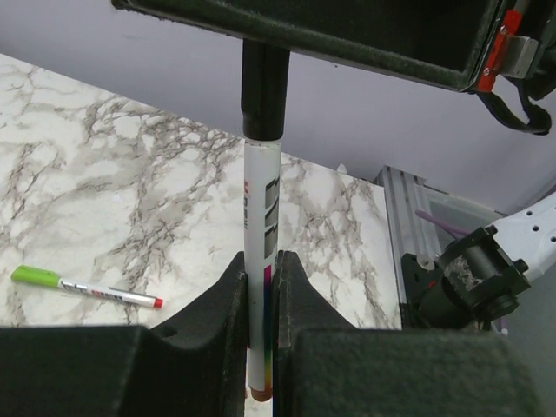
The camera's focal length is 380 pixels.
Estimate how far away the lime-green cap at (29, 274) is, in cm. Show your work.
Actual size ≈ 4.1 cm
Edge pixels: (13, 272), (58, 279)
Size in pixels = √((58 - 13)² + (279 - 272)²) = 46 px
Distance = focal length · actual size / size in pixels = 380 · 4.1 / 46 = 33.9 cm
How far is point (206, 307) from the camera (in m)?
0.09
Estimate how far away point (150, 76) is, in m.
0.63
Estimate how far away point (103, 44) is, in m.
0.60
